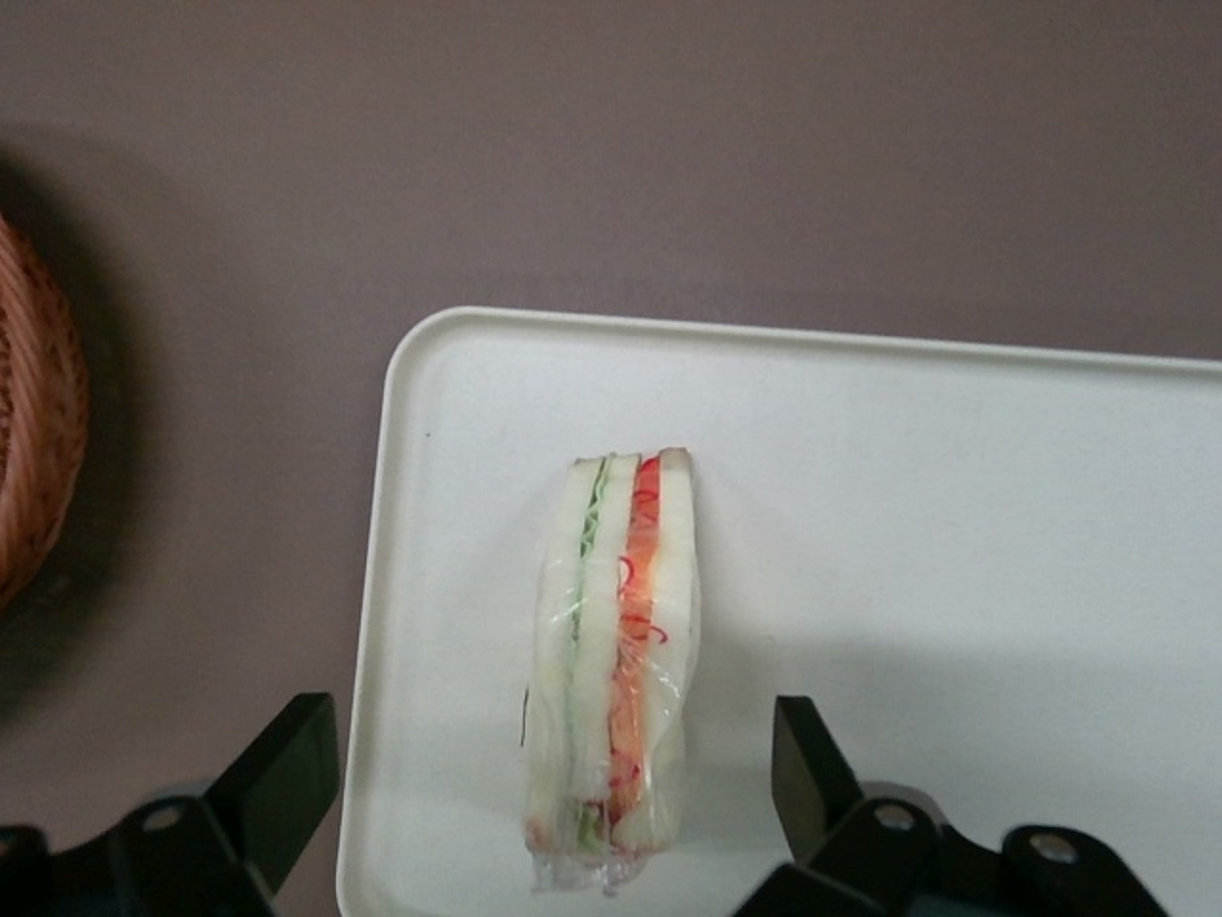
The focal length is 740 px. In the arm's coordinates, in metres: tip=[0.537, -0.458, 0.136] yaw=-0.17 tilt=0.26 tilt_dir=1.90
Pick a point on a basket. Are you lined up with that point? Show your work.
Basket: at (44, 383)
Going straight down, the gripper lands at: (600, 653)
Error right in the image: about -0.207 m
Error up in the image: about 0.091 m
Image right, in the arm's axes = (cos(yaw), sin(yaw)) = (cos(-0.17), sin(-0.17)) = (0.986, -0.169)
Image up, in the arm's axes = (-sin(yaw), cos(yaw)) = (0.169, 0.986)
Move = error right * image right + error up * image up = -0.207 * (0.986, -0.169) + 0.091 * (0.169, 0.986) = (-0.189, 0.125) m
Goal = tip + move = (0.537, -0.458) + (-0.189, 0.125) = (0.348, -0.333) m
Distance to move = sqrt((-0.189)^2 + 0.125^2) = 0.227 m
Lined up (within 0.02 m)? 0.227 >= 0.02, so no
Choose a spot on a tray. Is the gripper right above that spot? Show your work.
Tray: at (961, 539)
Going straight down, the gripper lands at: (600, 653)
Error right in the image: about 0.129 m
Error up in the image: about 0.030 m
Image right, in the arm's axes = (cos(yaw), sin(yaw)) = (cos(-0.17), sin(-0.17)) = (0.986, -0.169)
Image up, in the arm's axes = (-sin(yaw), cos(yaw)) = (0.169, 0.986)
Move = error right * image right + error up * image up = 0.129 * (0.986, -0.169) + 0.030 * (0.169, 0.986) = (0.132, 0.008) m
Goal = tip + move = (0.537, -0.458) + (0.132, 0.008) = (0.669, -0.450) m
Distance to move = sqrt(0.132^2 + 0.008^2) = 0.132 m
Lined up (within 0.02 m)? 0.132 >= 0.02, so no
